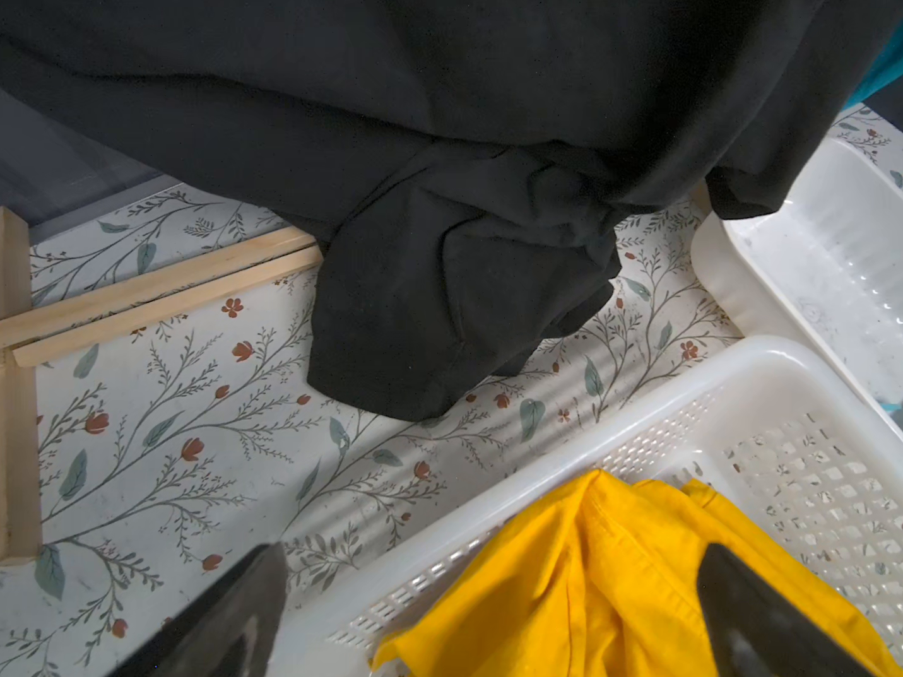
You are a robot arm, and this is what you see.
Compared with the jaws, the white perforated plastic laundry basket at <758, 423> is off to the right.
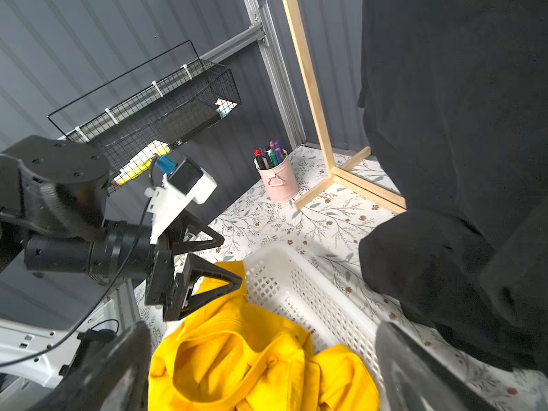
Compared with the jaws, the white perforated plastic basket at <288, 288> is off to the right.
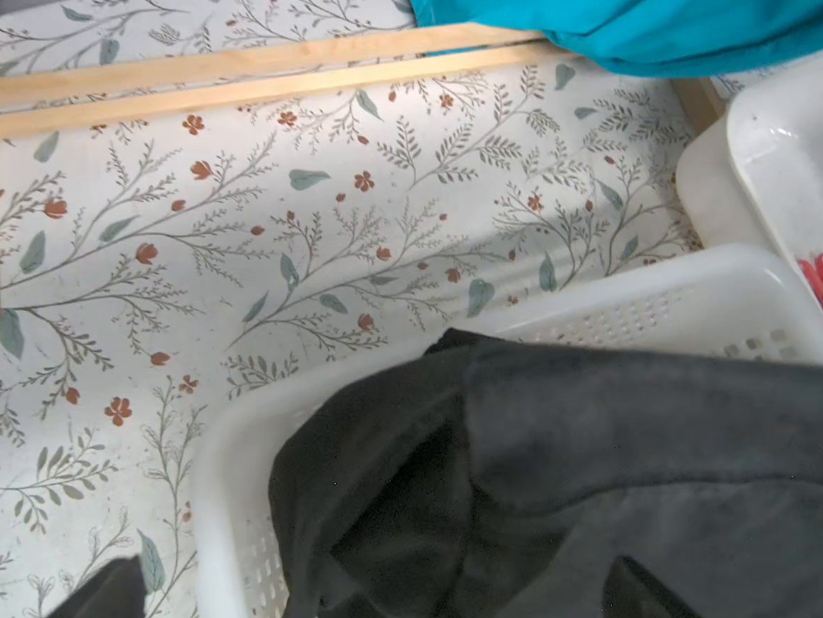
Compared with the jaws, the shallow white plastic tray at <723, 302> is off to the right.
